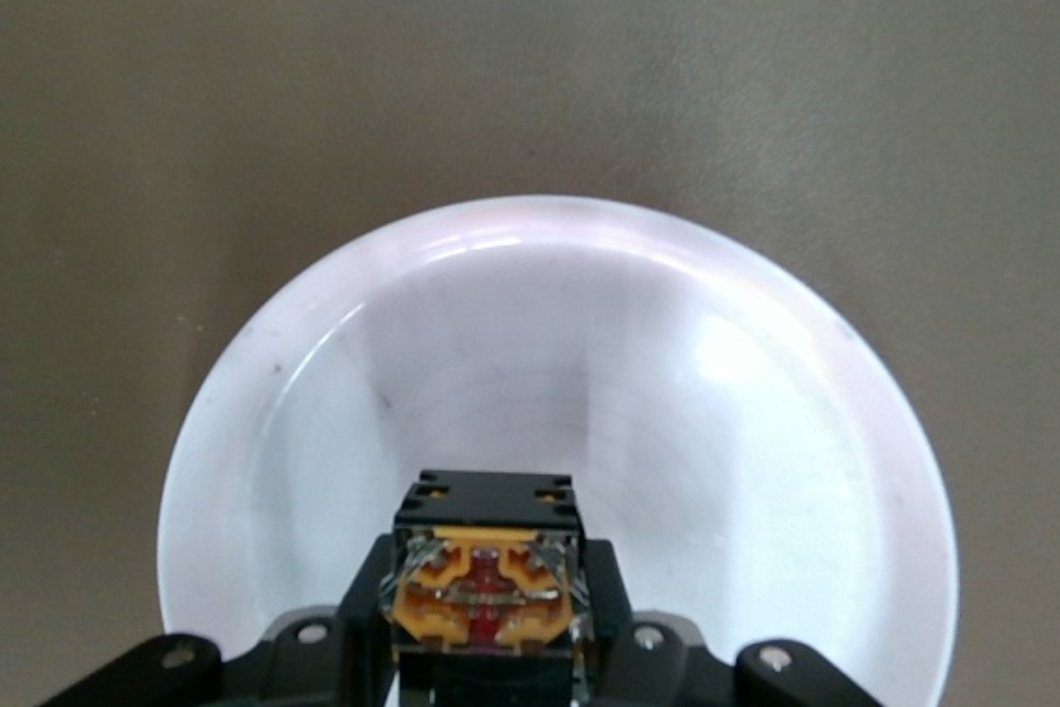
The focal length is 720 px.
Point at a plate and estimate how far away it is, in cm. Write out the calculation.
Pixel: (603, 343)
Edges: (191, 404), (942, 485)
Apparent size = sqrt((942 - 191)^2 + (485 - 404)^2) = 755 px
True size ≈ 17.1 cm
Distance = focal length * true size / apparent size = 720 * 17.1 / 755 = 16.3 cm
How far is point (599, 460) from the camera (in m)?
0.176
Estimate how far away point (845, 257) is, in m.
0.168
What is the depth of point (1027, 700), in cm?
18.2
